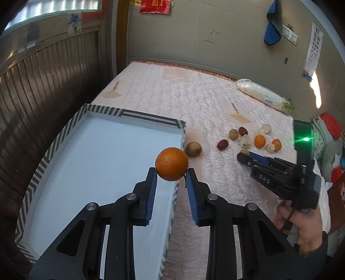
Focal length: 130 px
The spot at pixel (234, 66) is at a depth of 649 millimeters.
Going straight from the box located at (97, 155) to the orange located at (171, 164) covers 157 millimeters.
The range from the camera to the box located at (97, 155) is 207 millimeters.
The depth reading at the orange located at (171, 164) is 120 millimeters.
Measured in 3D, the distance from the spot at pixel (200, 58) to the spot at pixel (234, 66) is 214 millimeters.
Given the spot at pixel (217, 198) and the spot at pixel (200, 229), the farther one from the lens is the spot at pixel (200, 229).
